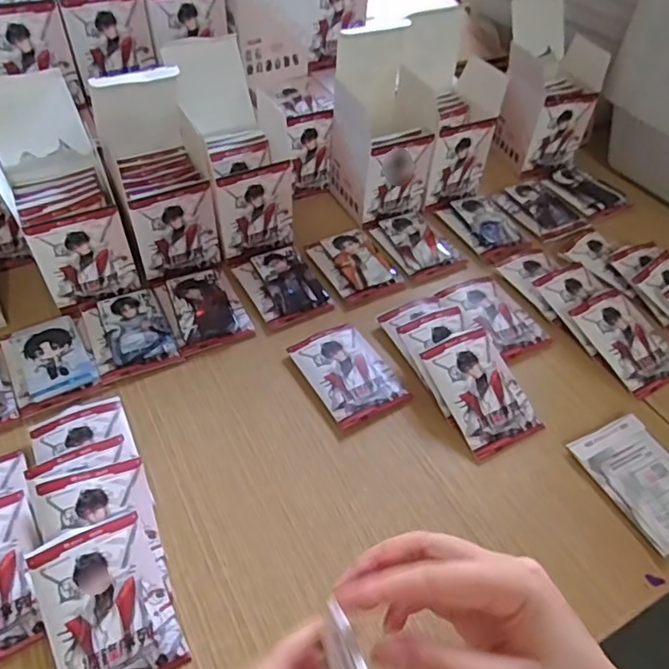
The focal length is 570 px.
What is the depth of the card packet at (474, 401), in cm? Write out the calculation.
Edge pixels: (450, 338), (511, 444)
Real size ≈ 10.5 cm
Size in pixels = sqrt((511 - 450)^2 + (444 - 338)^2) = 122 px
Distance from the camera = focal length * real size / size in pixels = 570 * 10.5 / 122 = 49.1 cm
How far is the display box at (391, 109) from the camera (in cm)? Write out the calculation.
Edge pixels: (383, 20), (383, 218)
Real size ≈ 21.9 cm
Size in pixels = 218 - 20 = 198 px
Distance from the camera = focal length * real size / size in pixels = 570 * 21.9 / 198 = 63.0 cm
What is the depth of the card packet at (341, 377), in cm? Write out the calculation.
Edge pixels: (320, 332), (379, 415)
Real size ≈ 9.1 cm
Size in pixels = sqrt((379 - 320)^2 + (415 - 332)^2) = 102 px
Distance from the camera = focal length * real size / size in pixels = 570 * 9.1 / 102 = 50.9 cm
